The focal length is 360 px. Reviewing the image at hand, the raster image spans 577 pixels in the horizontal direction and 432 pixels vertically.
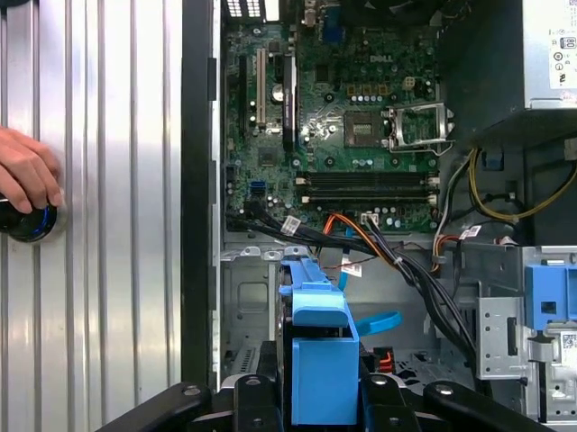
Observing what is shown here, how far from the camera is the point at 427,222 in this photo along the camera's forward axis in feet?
1.346

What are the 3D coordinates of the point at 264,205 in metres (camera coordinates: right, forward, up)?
(-0.024, 0.404, 0.016)

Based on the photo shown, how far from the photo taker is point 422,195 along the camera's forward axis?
1.318 ft

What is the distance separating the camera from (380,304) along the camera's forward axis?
0.424m

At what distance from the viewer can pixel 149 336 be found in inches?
16.75

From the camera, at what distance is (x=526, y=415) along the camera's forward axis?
10.45 inches

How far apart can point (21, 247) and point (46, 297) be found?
2.68 inches

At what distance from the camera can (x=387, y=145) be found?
0.410 metres

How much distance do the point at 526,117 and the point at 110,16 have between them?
470 millimetres

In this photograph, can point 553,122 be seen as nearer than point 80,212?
Yes

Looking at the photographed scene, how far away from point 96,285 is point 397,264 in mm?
347

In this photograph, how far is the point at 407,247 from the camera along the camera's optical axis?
0.414 meters

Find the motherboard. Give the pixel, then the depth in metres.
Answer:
(342, 118), 0.413 metres

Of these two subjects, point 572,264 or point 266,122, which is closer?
point 572,264

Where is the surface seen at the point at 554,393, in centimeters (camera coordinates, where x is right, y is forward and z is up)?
(19.8, 26.2, -12.9)

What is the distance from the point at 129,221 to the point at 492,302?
38.5 centimetres

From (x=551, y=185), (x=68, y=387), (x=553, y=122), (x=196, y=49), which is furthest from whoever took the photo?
(x=68, y=387)

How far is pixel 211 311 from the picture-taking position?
25.6 cm
